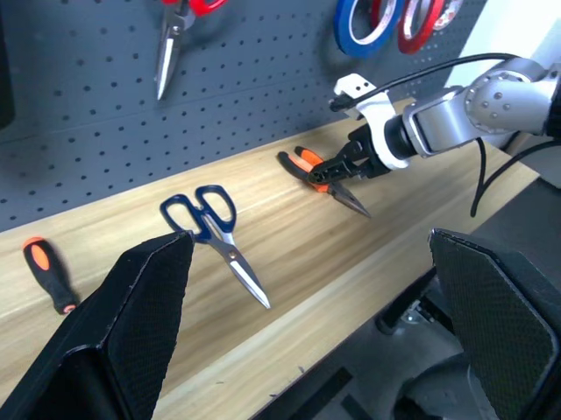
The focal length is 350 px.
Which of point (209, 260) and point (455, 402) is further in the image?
point (455, 402)

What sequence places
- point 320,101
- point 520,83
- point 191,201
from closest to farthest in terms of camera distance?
point 520,83
point 191,201
point 320,101

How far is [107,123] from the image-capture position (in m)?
0.354

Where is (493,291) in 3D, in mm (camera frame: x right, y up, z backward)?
(47, -17, -74)

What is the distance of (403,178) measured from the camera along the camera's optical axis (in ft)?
1.738

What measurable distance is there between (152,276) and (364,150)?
0.364m

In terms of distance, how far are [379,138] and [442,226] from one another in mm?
171

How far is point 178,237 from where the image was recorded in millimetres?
93

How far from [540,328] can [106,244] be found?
0.380m

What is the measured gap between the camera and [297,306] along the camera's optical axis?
35.2 cm

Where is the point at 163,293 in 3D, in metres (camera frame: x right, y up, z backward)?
(-0.027, -0.019, -0.081)

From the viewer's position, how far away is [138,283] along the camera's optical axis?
7.0 centimetres

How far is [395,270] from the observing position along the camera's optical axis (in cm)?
40.5

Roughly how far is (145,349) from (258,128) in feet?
1.497

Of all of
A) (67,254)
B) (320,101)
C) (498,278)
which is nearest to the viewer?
(498,278)

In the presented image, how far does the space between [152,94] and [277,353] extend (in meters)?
0.292

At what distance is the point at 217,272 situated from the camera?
0.364 meters

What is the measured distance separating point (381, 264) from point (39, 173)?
1.251 feet

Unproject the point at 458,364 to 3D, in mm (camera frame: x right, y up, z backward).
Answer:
(237, -203, -448)

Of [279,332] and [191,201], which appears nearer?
[279,332]

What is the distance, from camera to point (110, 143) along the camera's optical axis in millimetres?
370

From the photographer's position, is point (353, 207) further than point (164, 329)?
Yes

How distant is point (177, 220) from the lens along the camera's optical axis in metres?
0.404
